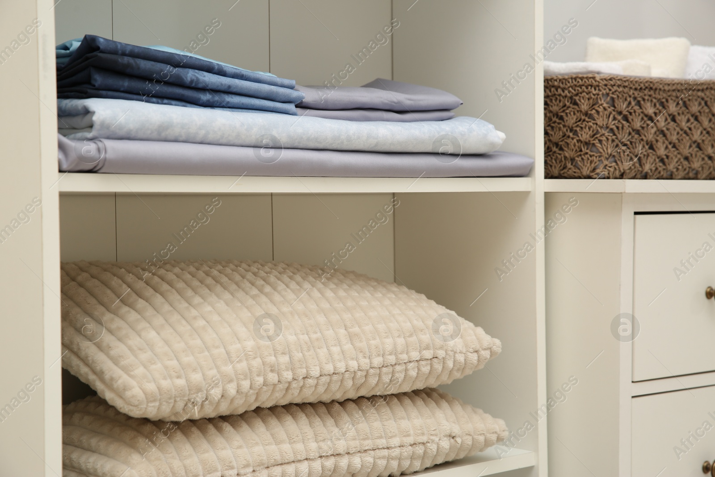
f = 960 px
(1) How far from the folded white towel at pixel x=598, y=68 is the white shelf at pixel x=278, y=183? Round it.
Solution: 16 in
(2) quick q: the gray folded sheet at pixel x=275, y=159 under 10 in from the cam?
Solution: no
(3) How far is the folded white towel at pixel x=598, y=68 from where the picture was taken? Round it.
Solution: 44 in
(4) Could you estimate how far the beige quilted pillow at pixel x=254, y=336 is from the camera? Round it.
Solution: 36 in
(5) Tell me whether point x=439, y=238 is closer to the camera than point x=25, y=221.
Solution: no
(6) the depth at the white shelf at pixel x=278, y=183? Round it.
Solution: 37 in
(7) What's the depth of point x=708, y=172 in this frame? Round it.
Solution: 45 in
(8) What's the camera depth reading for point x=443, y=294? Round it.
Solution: 50 in
